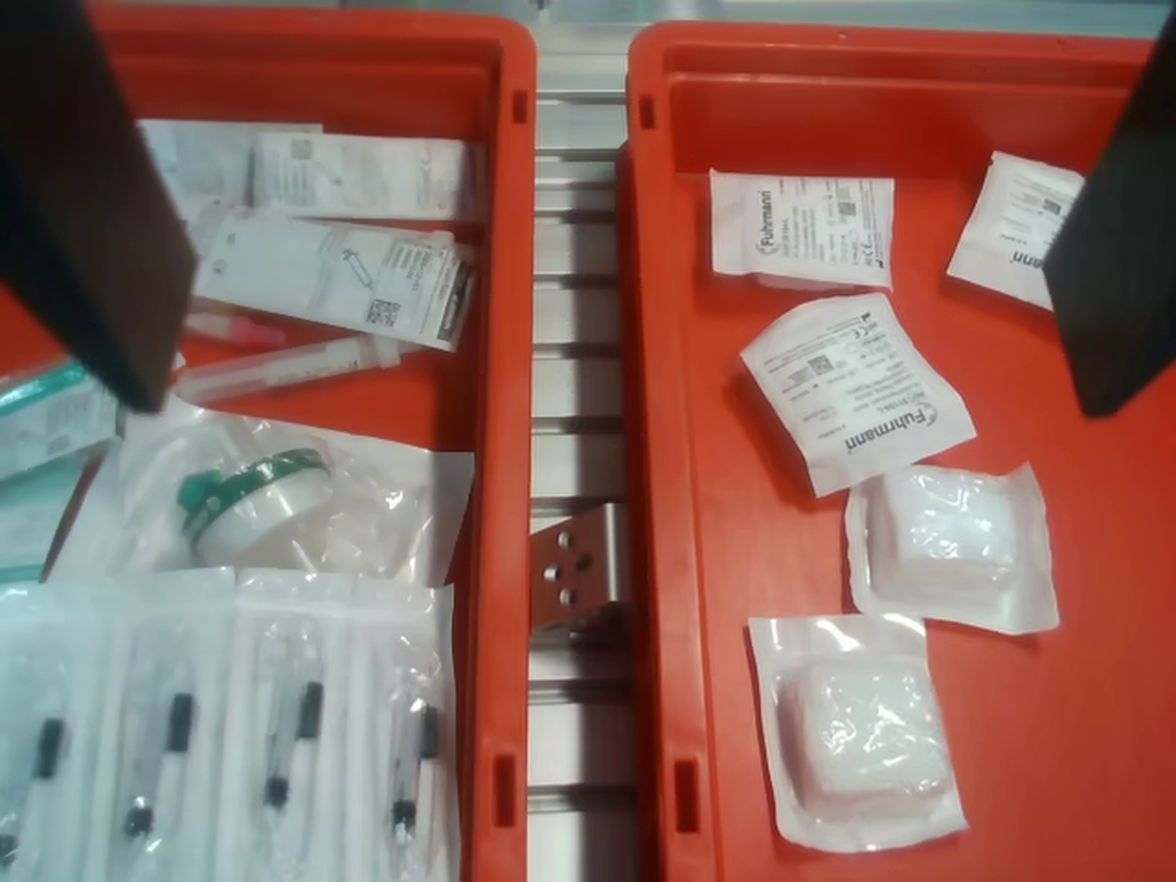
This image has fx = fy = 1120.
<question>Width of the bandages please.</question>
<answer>6.9 centimetres</answer>
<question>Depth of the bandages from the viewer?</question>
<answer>47.2 centimetres</answer>
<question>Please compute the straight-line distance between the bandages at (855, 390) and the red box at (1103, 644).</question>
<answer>14.0 centimetres</answer>
